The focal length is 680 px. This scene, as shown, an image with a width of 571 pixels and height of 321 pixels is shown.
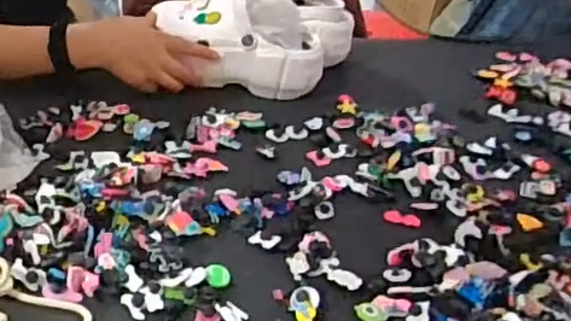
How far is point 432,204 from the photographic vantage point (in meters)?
0.762

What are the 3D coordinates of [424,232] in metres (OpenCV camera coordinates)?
(0.134, 0.073, 0.726)

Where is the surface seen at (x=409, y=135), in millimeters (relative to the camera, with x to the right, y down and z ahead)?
(146, -30, 885)

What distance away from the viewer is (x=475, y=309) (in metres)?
0.610

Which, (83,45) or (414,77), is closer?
(83,45)

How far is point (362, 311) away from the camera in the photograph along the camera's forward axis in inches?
23.94

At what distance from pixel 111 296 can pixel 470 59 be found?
772 mm

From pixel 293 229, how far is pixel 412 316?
0.483 ft

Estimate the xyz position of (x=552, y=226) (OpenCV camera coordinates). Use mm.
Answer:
(266, 69, 767)

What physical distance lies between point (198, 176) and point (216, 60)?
0.235m

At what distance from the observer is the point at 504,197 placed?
0.796 m

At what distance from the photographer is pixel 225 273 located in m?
0.615

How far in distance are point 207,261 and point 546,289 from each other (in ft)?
0.992

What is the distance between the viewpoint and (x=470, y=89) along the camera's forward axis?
3.472ft

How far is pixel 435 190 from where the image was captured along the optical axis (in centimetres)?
78.5

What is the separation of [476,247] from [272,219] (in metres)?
0.196

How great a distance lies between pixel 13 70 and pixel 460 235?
576 millimetres

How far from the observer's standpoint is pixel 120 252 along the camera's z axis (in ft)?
1.987

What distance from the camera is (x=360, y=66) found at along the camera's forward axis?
1188 mm
